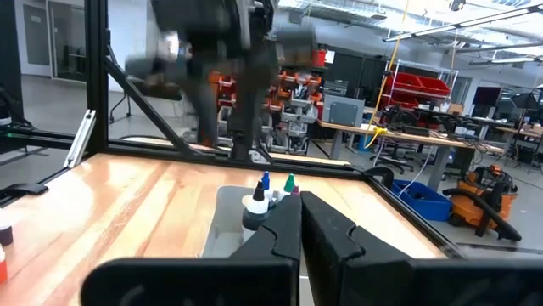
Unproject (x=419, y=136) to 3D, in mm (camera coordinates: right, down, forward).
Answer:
(1313, -165, 2444)

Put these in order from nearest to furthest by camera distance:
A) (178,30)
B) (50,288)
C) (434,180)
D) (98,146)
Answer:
(178,30) < (50,288) < (98,146) < (434,180)

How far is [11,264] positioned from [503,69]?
6542 millimetres

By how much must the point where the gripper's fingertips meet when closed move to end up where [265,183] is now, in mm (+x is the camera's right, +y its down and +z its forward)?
(-21, 19, 256)

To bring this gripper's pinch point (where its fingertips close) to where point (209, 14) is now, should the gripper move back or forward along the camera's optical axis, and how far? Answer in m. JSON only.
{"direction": "forward", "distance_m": 0.097}

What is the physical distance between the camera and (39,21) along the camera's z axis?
4296mm

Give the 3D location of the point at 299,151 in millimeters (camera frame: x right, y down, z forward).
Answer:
(237, -28, 2418)

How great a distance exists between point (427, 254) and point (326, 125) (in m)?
1.850

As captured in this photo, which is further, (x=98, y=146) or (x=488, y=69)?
(x=488, y=69)

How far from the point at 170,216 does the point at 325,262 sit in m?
0.439

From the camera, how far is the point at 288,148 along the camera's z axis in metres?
2.401

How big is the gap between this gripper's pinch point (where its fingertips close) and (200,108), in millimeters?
180

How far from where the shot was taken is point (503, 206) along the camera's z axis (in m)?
2.367

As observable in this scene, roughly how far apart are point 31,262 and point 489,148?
333.8 centimetres

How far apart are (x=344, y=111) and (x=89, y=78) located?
6.449ft

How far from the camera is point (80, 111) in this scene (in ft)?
11.810

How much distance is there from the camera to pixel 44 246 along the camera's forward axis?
1.145ft

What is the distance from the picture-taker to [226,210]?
422 mm

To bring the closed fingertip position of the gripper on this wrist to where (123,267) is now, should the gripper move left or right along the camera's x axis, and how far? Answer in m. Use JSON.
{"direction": "left", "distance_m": 0.030}

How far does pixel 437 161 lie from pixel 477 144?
381 millimetres

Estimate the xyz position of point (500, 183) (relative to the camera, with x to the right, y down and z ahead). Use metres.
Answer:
(1.928, 0.240, 2.303)

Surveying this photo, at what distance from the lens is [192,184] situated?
0.598m

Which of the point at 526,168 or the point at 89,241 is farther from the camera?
the point at 526,168

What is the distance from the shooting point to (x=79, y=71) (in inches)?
181.60

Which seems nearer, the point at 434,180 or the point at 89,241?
the point at 89,241

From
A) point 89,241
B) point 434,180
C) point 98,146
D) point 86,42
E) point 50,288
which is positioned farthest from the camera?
point 434,180

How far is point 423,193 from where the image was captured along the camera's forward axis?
266.4 cm
